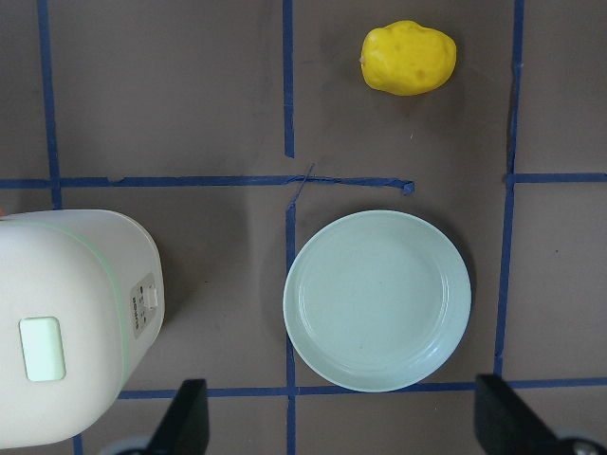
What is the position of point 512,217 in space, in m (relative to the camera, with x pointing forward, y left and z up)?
(0.480, -0.223, 0.008)

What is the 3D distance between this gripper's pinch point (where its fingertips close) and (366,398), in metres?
0.376

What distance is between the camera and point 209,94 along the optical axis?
1.474ft

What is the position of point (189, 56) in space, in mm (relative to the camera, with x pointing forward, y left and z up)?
(443, 121, 170)

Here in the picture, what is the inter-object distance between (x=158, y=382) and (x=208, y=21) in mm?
391

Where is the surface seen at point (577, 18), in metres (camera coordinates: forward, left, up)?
(0.451, -0.278, 0.214)

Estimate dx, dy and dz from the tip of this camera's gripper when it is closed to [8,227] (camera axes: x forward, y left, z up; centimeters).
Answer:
(13.8, 21.6, 5.8)

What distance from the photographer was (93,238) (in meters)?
0.330

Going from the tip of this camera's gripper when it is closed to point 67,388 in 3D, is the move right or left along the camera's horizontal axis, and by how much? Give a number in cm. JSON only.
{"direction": "left", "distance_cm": 17.7}

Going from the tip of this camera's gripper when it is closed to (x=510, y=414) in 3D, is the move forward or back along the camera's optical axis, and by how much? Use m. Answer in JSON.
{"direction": "back", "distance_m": 0.039}

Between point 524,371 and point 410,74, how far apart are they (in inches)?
14.20

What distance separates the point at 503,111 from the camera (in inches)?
18.19

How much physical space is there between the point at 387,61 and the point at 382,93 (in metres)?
0.054

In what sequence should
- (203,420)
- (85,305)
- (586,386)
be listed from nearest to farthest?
(203,420) < (85,305) < (586,386)

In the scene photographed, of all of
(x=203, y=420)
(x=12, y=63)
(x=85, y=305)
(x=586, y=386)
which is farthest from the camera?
(x=586, y=386)

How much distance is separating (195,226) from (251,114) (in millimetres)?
132

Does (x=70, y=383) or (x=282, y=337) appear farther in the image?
(x=282, y=337)

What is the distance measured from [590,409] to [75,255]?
1.889ft

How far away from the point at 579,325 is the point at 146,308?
18.48 inches

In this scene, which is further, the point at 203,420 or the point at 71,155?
the point at 71,155

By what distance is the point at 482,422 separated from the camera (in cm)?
14.1

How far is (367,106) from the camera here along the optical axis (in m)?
0.456

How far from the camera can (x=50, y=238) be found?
11.79 inches

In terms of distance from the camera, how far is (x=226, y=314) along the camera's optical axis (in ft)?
1.587

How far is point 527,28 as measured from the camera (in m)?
0.451

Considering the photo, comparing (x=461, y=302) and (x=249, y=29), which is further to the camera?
(x=461, y=302)

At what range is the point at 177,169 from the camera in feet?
1.506
